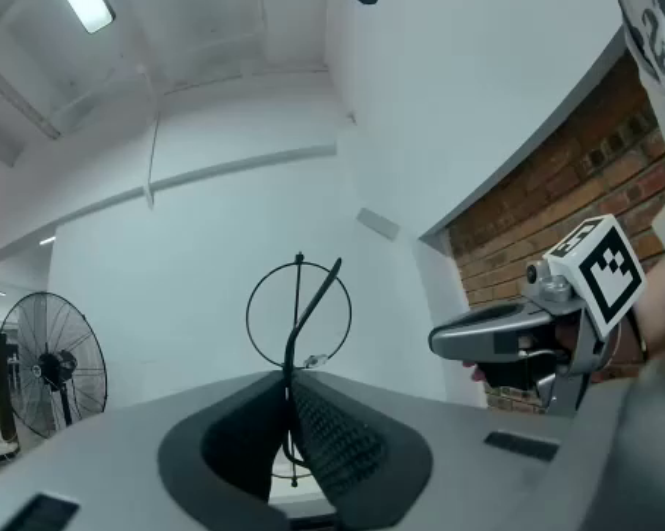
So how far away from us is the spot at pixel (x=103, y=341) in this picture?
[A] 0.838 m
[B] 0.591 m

A

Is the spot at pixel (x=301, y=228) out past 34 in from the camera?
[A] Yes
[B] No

A

